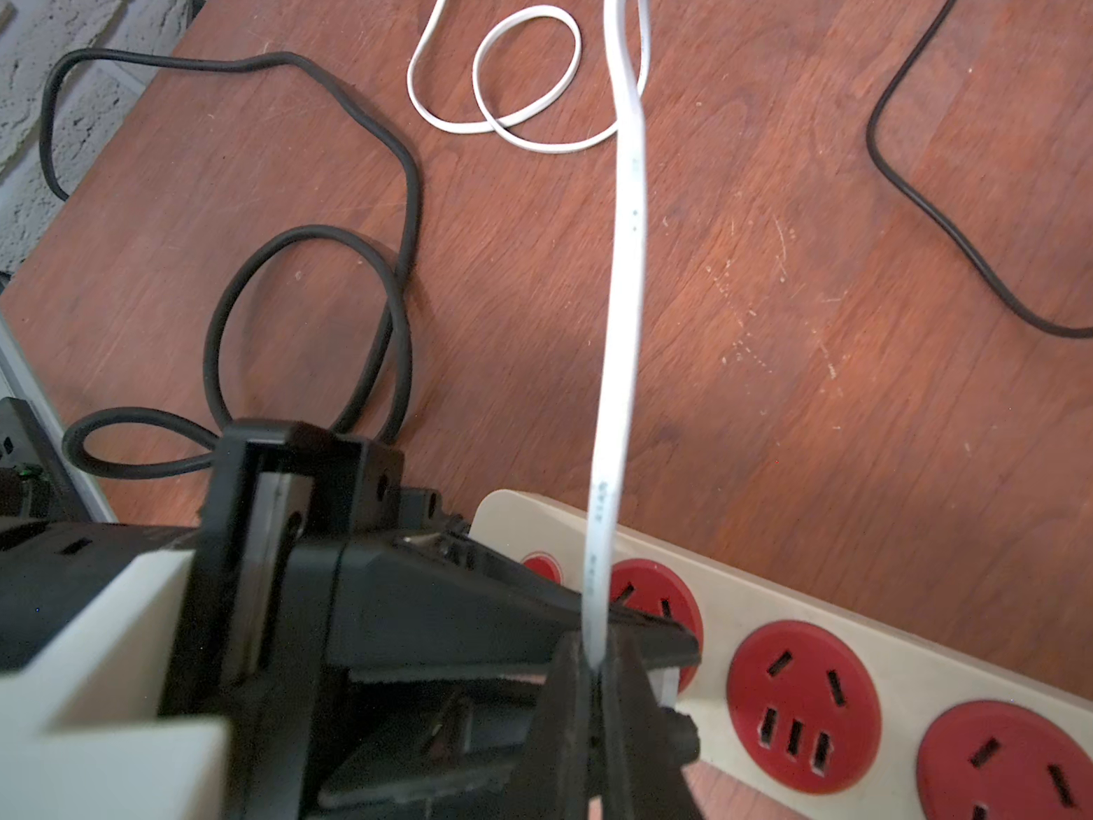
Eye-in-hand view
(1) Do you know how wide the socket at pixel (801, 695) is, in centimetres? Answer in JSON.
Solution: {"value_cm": 4}
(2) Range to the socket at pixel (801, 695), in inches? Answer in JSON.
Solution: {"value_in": 5}
